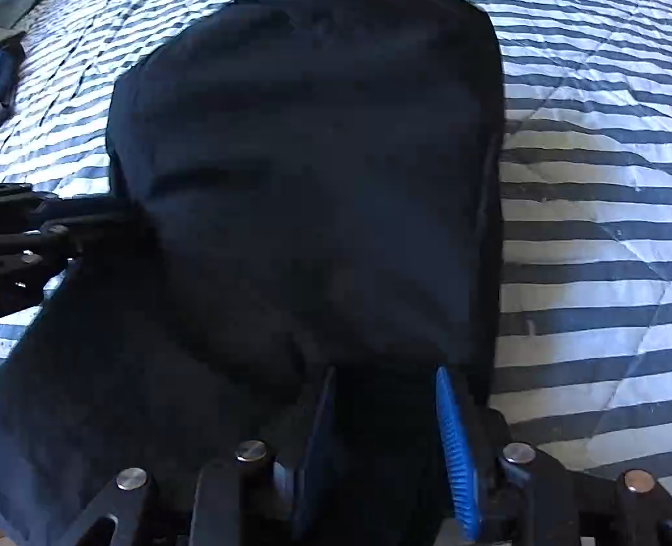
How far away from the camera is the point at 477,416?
0.087 metres

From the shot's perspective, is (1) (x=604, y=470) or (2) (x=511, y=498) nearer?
(2) (x=511, y=498)

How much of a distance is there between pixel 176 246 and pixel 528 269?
0.144 meters

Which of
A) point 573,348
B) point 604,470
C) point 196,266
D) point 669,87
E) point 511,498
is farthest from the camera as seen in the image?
point 669,87

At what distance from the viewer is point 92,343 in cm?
14.8

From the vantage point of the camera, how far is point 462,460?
0.075 m

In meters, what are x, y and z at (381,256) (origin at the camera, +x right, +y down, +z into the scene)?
(0.015, -0.006, 0.136)

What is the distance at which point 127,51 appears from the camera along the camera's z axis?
28.9 cm

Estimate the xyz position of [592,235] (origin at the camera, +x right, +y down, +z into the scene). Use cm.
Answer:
(11.2, -1.7, 15.0)

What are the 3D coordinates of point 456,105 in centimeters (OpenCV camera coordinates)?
(4.5, -6.5, 14.0)

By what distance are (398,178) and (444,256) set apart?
0.033m

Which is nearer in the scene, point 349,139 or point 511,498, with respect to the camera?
point 511,498

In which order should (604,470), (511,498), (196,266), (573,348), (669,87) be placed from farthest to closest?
(669,87) → (196,266) → (573,348) → (604,470) → (511,498)

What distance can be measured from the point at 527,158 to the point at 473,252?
0.264ft

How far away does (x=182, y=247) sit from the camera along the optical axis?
0.156 m

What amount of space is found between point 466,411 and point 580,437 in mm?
65

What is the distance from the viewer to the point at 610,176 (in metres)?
0.161

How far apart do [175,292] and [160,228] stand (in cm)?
3.0

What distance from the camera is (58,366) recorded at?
0.143 meters

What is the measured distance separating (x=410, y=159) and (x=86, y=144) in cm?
23.4

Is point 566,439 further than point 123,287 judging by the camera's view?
No

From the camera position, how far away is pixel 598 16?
22.1cm

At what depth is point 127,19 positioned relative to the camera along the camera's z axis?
32.9 centimetres
